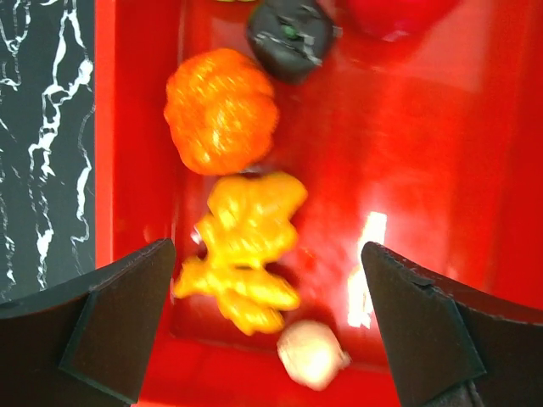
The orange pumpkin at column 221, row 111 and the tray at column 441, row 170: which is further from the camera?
The tray
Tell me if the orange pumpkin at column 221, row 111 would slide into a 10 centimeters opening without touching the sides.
Yes
